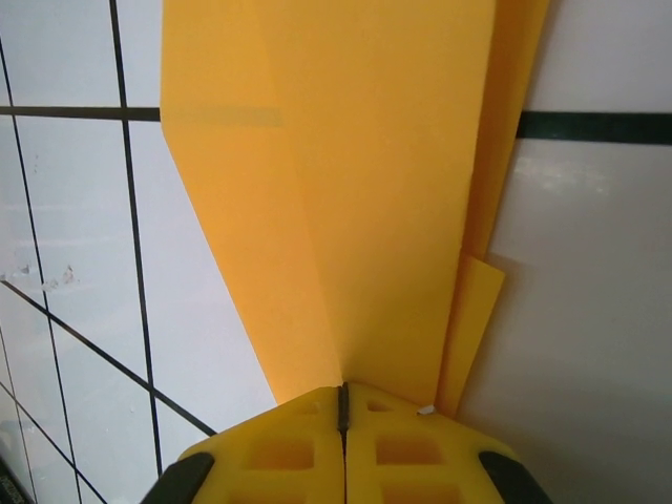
The camera is separated from the spot at pixel x=471, y=104 by 6 cm.
Taking depth into account, the spot at pixel x=614, y=343 and the spot at pixel x=471, y=104 are 4 cm apart.
Between the spot at pixel x=630, y=92 and the spot at pixel x=459, y=356, the more distant from the lens is the spot at pixel x=459, y=356.
Measured from the camera, the spot at pixel x=614, y=343 is 6 cm away.
The camera sees the spot at pixel x=372, y=67 at a depth of 7 cm.
The spot at pixel x=351, y=79 is at a depth of 7 cm.
